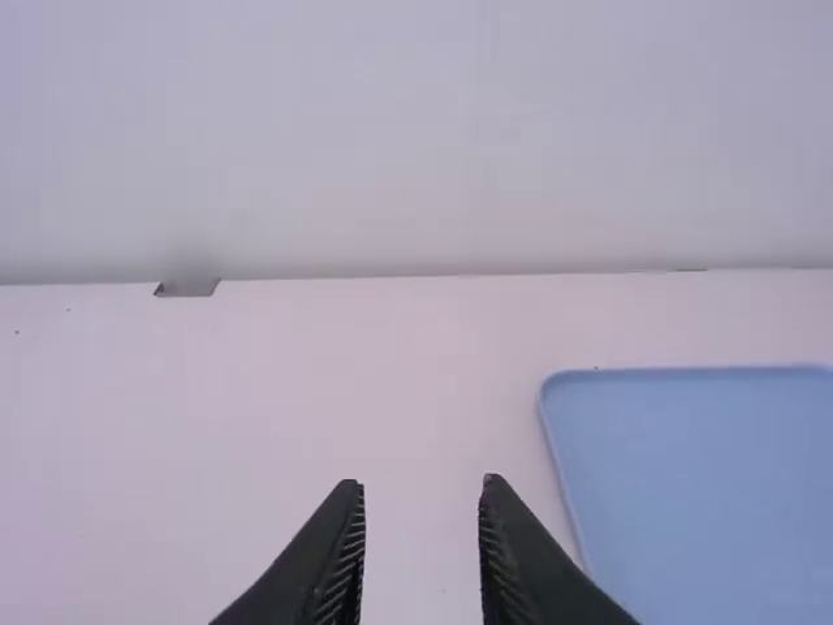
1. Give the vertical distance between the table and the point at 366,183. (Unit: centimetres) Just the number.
10.2
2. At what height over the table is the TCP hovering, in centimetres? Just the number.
21.7
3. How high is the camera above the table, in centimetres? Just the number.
30.1
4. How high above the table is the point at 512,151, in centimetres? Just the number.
13.5
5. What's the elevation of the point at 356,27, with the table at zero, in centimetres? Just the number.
24.6
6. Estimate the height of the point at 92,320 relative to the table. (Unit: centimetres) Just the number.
0.0
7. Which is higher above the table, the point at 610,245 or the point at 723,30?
point at 723,30
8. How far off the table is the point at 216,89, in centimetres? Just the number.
19.7
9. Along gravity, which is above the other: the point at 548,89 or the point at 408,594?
point at 548,89
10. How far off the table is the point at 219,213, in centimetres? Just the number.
7.2
